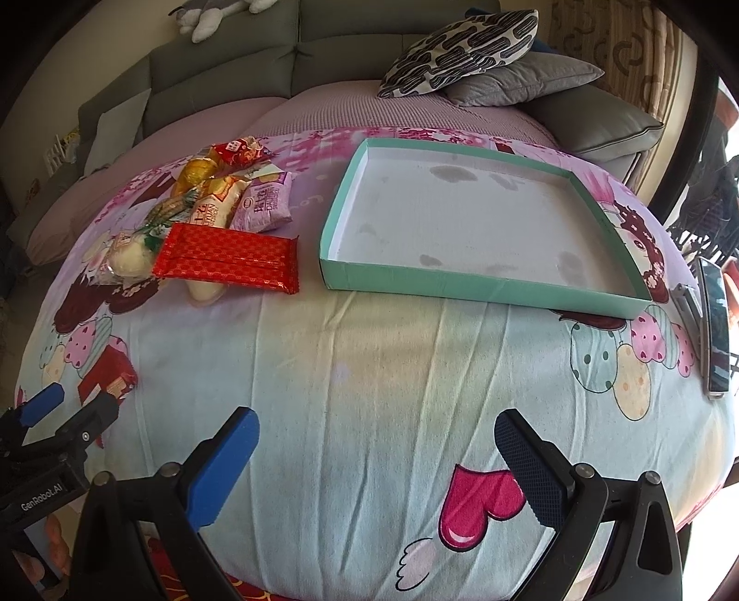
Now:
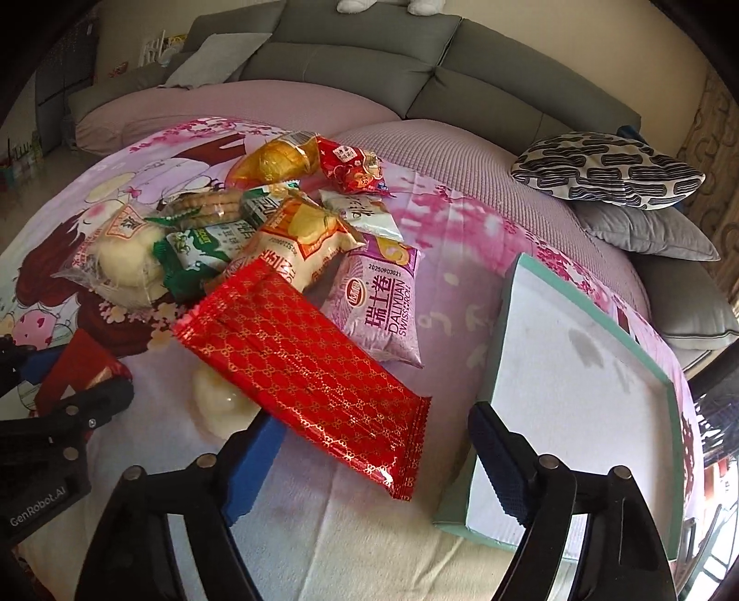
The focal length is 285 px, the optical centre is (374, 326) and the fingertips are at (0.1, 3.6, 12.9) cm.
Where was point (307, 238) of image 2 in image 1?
[218, 191]
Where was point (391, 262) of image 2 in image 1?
[266, 182]
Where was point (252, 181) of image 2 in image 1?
[186, 190]
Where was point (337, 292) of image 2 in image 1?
[240, 207]
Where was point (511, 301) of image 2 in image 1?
[358, 168]
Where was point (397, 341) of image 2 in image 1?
[273, 213]
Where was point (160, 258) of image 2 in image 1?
[149, 246]
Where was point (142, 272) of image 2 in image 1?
[143, 257]
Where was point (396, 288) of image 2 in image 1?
[269, 191]
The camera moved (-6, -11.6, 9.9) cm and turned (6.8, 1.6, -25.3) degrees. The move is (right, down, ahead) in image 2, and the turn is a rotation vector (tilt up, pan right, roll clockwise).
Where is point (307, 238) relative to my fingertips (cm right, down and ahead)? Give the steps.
Match in image 1: (218, 191)
Lens distortion: too large to triangulate
Depth ≈ 14.4 cm
Right of the camera ≈ -3.6 cm
Down from the camera ≈ -4.7 cm
From the fingertips = (right, down, depth) - fingertips = (-3.6, -4.7, 14.4) - (0.1, 3.6, 12.9) = (-3.7, -8.3, 1.5) cm
Between the fingers? no
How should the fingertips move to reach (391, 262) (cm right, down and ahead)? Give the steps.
Match in image 1: (266, 182)
Lens distortion: too large to triangulate
Depth ≈ 17.0 cm
Right of the camera = (x - centre x) × depth / focal length = (391 - 374) × 17.0 / 285 = 1.0 cm
Down from the camera = (y - centre y) × depth / focal length = (262 - 326) × 17.0 / 285 = -3.8 cm
From the fingertips = (right, down, depth) - fingertips = (1.0, -3.8, 17.0) - (0.1, 3.6, 12.9) = (0.9, -7.4, 4.1) cm
Between the fingers? no
